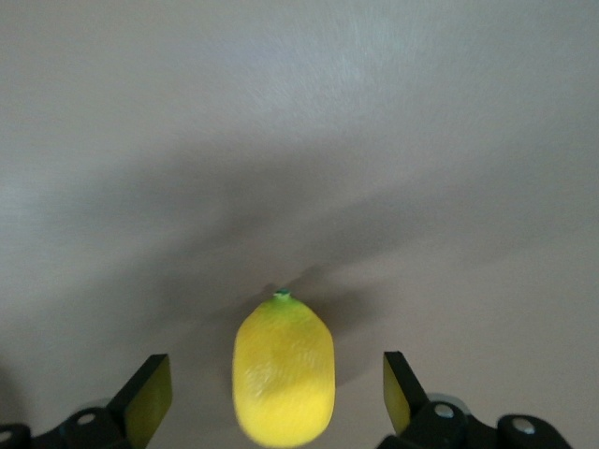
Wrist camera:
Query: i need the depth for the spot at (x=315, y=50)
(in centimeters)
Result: approx. 19.4 centimeters
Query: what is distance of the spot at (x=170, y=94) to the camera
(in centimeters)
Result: approx. 19.6 centimeters
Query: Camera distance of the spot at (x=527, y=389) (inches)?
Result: approx. 10.3 inches
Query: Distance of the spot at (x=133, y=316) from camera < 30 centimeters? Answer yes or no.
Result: yes
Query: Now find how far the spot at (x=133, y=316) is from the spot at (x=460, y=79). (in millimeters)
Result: approx. 244 millimeters
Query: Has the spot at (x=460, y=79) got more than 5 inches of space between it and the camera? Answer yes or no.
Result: yes
